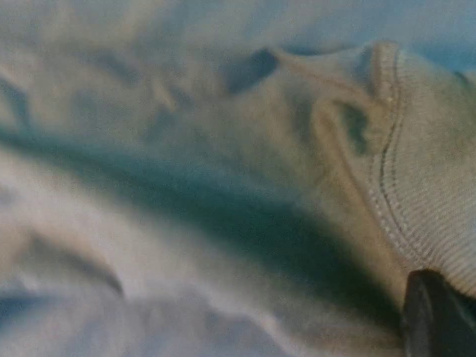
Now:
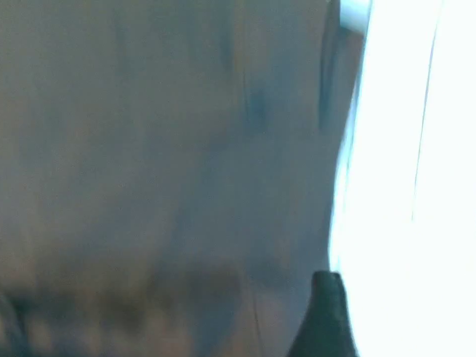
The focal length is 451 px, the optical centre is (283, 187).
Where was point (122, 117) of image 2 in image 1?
out of view
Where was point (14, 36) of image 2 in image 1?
out of view
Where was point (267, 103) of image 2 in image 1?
out of view
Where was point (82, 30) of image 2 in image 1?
out of view
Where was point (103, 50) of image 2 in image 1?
out of view
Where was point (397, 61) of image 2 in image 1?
out of view
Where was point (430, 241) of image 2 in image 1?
out of view
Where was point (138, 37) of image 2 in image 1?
out of view
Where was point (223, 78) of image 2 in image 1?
out of view
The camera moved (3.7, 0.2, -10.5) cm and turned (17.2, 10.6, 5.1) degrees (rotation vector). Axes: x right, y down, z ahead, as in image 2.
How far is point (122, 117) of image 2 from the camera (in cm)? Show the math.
In image 1: out of view, so can't triangulate
Estimated depth ≈ 26.1 cm
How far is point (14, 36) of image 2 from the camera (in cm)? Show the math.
In image 1: out of view, so can't triangulate
Estimated depth ≈ 25.1 cm
